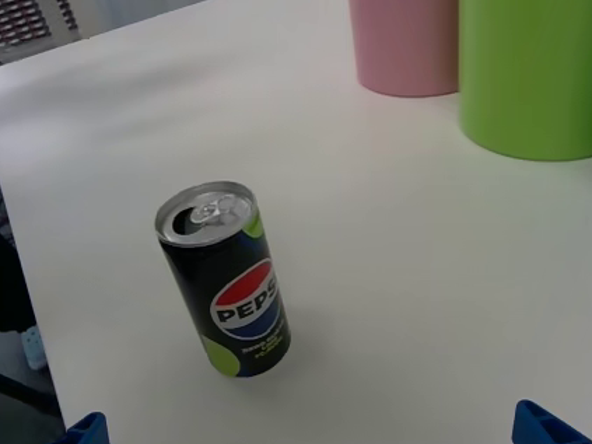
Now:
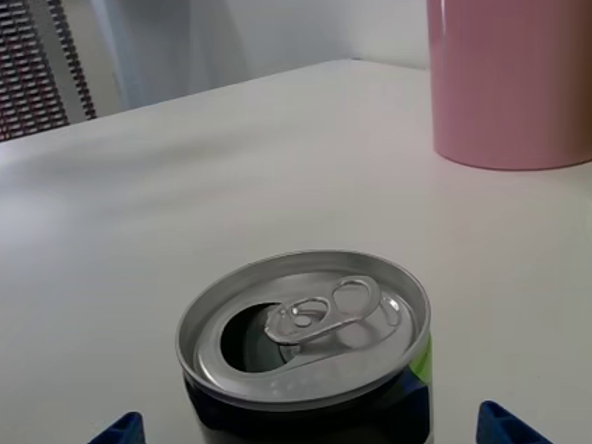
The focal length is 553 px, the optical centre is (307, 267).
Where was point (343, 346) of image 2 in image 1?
[222, 223]
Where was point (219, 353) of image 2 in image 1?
[171, 228]
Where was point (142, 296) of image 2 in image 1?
[136, 200]
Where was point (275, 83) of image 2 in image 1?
[239, 1]
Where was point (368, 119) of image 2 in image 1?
[312, 45]
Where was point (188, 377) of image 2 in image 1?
[159, 238]
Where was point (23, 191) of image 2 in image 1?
[33, 116]
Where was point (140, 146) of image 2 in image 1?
[124, 71]
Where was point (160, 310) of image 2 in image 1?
[149, 209]
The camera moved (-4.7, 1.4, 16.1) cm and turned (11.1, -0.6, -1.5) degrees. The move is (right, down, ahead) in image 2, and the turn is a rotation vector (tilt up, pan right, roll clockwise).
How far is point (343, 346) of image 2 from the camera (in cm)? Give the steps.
Same point in image 1: (222, 223)
Lens distortion: small
Corrected for the turn = (222, 223) rotated by (-11.1, 0.6, 1.5) degrees = (227, 328)
Shift in x = 227 - 343 = -116 px
Pixels from centre = 227 - 307 = -80 px
Depth = (focal length * move right - pixels from centre * move ahead) / shift = (553 * (-4.7) - (-80) * 16.1) / (-116) = (-2599.1 - (-1288)) / (-116) = -1311.1 / (-116) = 11.3 cm
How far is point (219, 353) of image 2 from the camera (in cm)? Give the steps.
Same point in image 1: (171, 228)
Lens distortion: small
Corrected for the turn = (171, 228) rotated by (-11.1, 0.6, 1.5) degrees = (176, 332)
Shift in x = 176 - 219 = -43 px
Pixels from centre = 176 - 307 = -131 px
Depth = (focal length * move right - pixels from centre * move ahead) / shift = (553 * (-4.7) - (-131) * 16.1) / (-43) = (-2599.1 - (-2109.1)) / (-43) = -490 / (-43) = 11.4 cm
